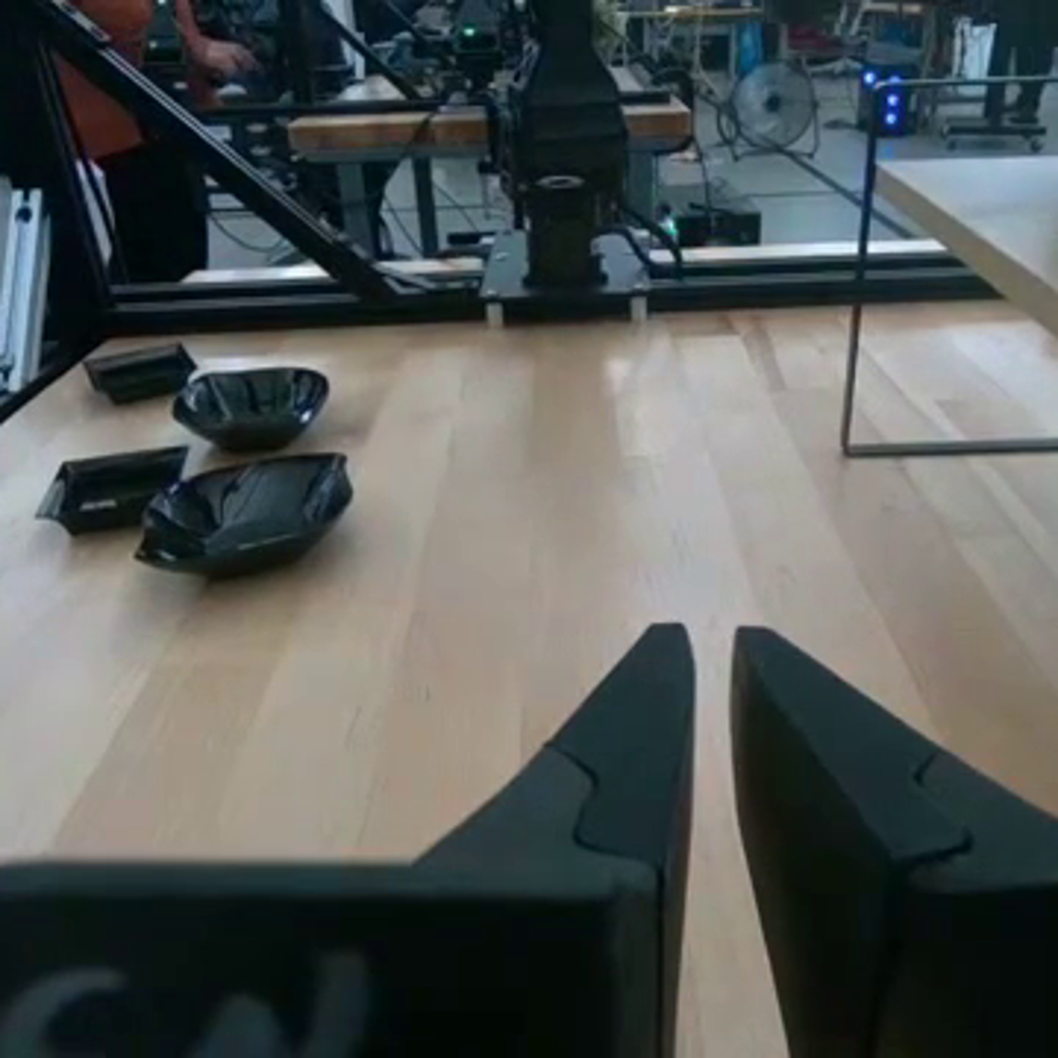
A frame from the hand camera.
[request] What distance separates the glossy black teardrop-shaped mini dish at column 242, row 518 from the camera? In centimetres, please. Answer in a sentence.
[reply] The camera sees the glossy black teardrop-shaped mini dish at column 242, row 518 at a depth of 43.6 centimetres.
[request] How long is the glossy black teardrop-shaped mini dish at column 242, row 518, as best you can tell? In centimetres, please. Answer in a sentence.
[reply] Along its longest axis, the glossy black teardrop-shaped mini dish at column 242, row 518 measures 9.3 centimetres.
